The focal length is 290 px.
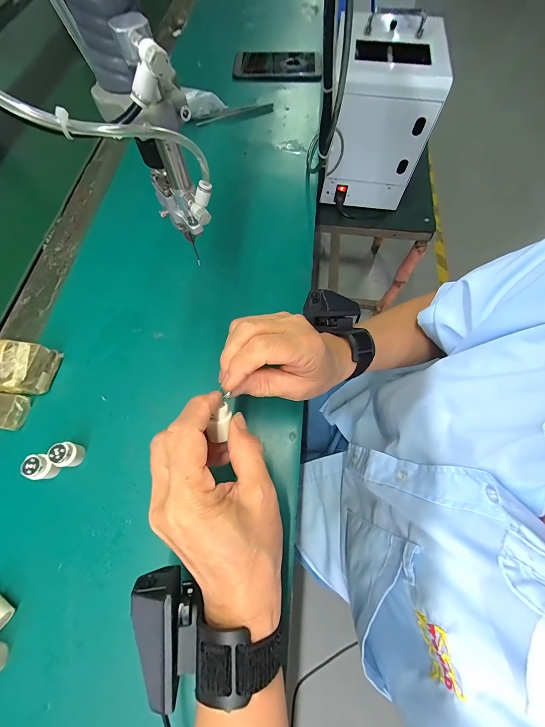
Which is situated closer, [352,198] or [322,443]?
[322,443]

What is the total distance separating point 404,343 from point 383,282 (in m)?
1.06

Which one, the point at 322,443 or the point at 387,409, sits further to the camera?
the point at 322,443

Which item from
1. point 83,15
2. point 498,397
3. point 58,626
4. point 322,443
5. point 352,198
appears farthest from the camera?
point 352,198

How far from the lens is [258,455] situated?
0.20 metres

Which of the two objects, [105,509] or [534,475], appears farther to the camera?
[105,509]

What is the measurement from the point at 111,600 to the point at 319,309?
31.0 centimetres

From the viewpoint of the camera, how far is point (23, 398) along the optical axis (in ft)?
0.98

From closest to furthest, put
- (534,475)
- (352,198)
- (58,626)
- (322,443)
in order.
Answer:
(534,475), (58,626), (322,443), (352,198)

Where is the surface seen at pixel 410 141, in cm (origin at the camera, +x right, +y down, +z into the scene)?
(29.1, -46.9, 61.3)

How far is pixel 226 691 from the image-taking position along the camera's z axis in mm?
156

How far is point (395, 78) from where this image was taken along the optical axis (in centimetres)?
53.5

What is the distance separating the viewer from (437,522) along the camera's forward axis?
205mm

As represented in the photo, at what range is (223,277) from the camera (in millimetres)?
367

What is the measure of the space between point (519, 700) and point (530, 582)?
0.07 m

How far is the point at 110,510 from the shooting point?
0.883 ft

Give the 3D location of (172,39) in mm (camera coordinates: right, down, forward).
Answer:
(-216, -697, 620)

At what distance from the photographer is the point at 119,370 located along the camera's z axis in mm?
318

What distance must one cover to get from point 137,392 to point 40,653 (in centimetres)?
21.2

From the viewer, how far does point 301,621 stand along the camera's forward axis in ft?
2.50

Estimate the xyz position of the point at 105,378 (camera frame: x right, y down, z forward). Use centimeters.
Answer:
(-18.0, 1.6, 31.5)

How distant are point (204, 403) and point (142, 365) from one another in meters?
0.16

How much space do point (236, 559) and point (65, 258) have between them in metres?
0.41
